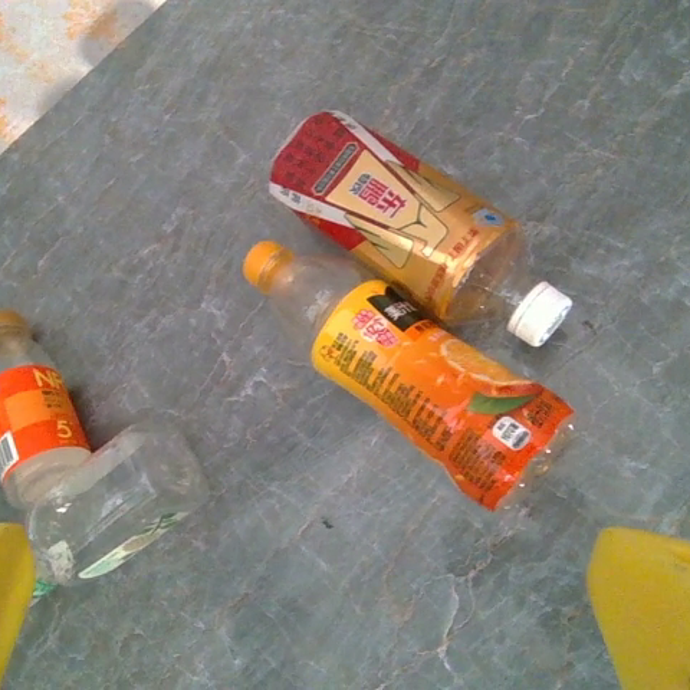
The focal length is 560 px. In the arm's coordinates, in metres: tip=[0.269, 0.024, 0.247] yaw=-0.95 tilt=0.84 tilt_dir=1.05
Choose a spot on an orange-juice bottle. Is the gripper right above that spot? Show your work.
Orange-juice bottle: at (433, 388)
Where the gripper would land: (492, 522)
Offset right in the image: about -0.015 m
Offset up in the image: about 0.062 m
Image right, in the arm's axes = (cos(yaw), sin(yaw)) = (cos(-0.95), sin(-0.95)) = (0.582, -0.813)
Image up, in the arm's axes = (-sin(yaw), cos(yaw)) = (0.813, 0.582)
Move = offset right * image right + offset up * image up = -0.015 * (0.582, -0.813) + 0.062 * (0.813, 0.582) = (0.042, 0.048) m
Target = tip + move = (0.269, 0.024) + (0.042, 0.048) = (0.311, 0.072) m
Length of the move = sqrt(0.042^2 + 0.048^2) = 0.064 m
Lined up (within 0.02 m)? 0.064 >= 0.02, so no
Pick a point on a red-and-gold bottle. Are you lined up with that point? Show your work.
Red-and-gold bottle: at (397, 216)
Where the gripper would land: (492, 522)
Offset right in the image: about -0.027 m
Offset up in the image: about 0.153 m
Image right, in the arm's axes = (cos(yaw), sin(yaw)) = (cos(-0.95), sin(-0.95)) = (0.582, -0.813)
Image up, in the arm's axes = (-sin(yaw), cos(yaw)) = (0.813, 0.582)
Move = offset right * image right + offset up * image up = -0.027 * (0.582, -0.813) + 0.153 * (0.813, 0.582) = (0.109, 0.111) m
Target = tip + move = (0.269, 0.024) + (0.109, 0.111) = (0.378, 0.135) m
Length of the move = sqrt(0.109^2 + 0.111^2) = 0.156 m
Lined up (within 0.02 m)? 0.156 >= 0.02, so no
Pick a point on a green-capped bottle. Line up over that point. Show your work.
Green-capped bottle: at (117, 496)
Where the gripper would land: (492, 522)
Offset right in the image: about -0.197 m
Offset up in the image: about 0.013 m
Image right, in the arm's axes = (cos(yaw), sin(yaw)) = (cos(-0.95), sin(-0.95)) = (0.582, -0.813)
Image up, in the arm's axes = (-sin(yaw), cos(yaw)) = (0.813, 0.582)
Move = offset right * image right + offset up * image up = -0.197 * (0.582, -0.813) + 0.013 * (0.813, 0.582) = (-0.104, 0.168) m
Target = tip + move = (0.269, 0.024) + (-0.104, 0.168) = (0.165, 0.192) m
Length of the move = sqrt((-0.104)^2 + 0.168^2) = 0.198 m
Lined up before the move (within 0.02 m)? 0.198 >= 0.02, so no
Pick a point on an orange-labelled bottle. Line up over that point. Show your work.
Orange-labelled bottle: at (23, 424)
Where the gripper would land: (492, 522)
Offset right in the image: about -0.281 m
Offset up in the image: about 0.059 m
Image right, in the arm's axes = (cos(yaw), sin(yaw)) = (cos(-0.95), sin(-0.95)) = (0.582, -0.813)
Image up, in the arm's axes = (-sin(yaw), cos(yaw)) = (0.813, 0.582)
Move = offset right * image right + offset up * image up = -0.281 * (0.582, -0.813) + 0.059 * (0.813, 0.582) = (-0.116, 0.263) m
Target = tip + move = (0.269, 0.024) + (-0.116, 0.263) = (0.153, 0.287) m
Length of the move = sqrt((-0.116)^2 + 0.263^2) = 0.287 m
Lined up before the move (within 0.02 m)? 0.287 >= 0.02, so no
